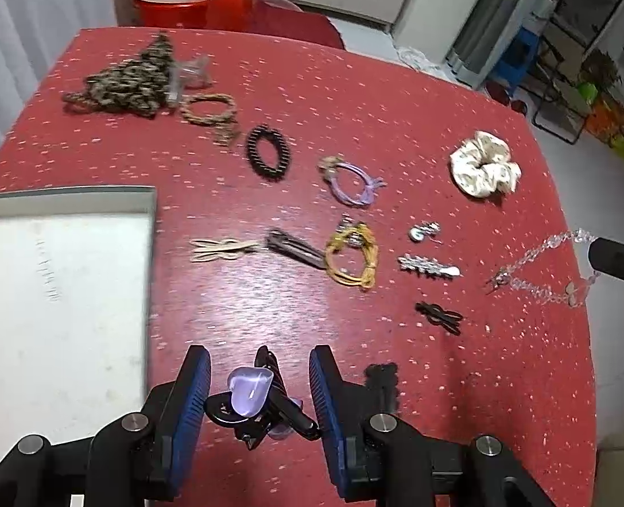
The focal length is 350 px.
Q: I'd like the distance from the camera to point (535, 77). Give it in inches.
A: 73.5
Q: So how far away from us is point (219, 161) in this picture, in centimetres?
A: 32.2
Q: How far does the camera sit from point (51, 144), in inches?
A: 11.2
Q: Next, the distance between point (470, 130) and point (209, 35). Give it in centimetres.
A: 39.0
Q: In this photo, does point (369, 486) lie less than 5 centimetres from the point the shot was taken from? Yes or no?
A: No
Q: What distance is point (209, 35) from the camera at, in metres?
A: 0.415
